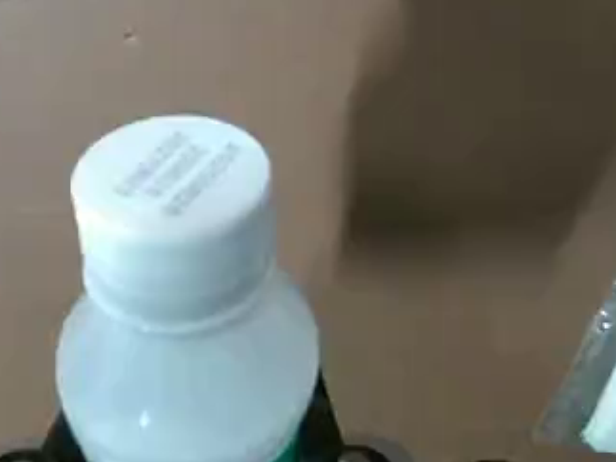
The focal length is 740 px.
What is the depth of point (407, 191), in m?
0.193
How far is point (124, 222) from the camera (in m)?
0.096
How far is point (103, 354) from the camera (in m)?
0.108
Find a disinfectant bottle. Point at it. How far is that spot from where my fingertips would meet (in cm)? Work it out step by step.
Where the fingertips would meet: pixel (208, 394), depth ≈ 15.6 cm
Disinfectant bottle: pixel (189, 342), depth ≈ 10.4 cm
Forward = object depth − fingertip depth = 10.4 − 15.6 = -5.2 cm
Right of the fingertips ≈ 0.0 cm
Down from the fingertips ≈ -2.5 cm
Straight-line distance = √(forward² + right² + down²) = √((-5.2)² + 0.0² + (-2.5)²) = 5.8 cm
